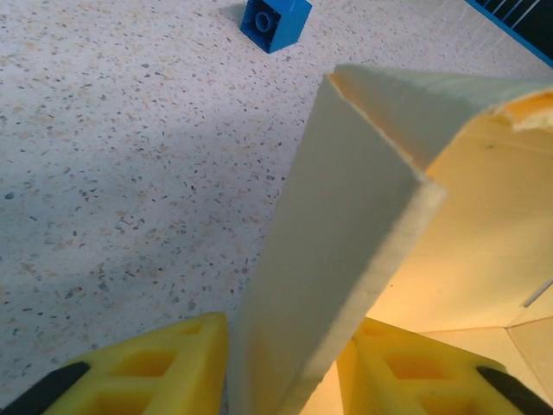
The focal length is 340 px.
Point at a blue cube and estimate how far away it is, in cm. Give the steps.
Position in the image: (273, 23)
Endpoints: (241, 26), (303, 26)
Size in the image = 303 − 241 = 62 px
Actual size ≈ 4.8 cm
Distance from the camera = focal length × actual size / size in the image = 340 × 4.8 / 62 = 26.3 cm
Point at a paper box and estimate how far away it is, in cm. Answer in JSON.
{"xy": [413, 220], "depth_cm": 4.2}
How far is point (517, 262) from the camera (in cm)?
13.8
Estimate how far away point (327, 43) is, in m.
0.29
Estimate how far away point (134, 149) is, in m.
0.17
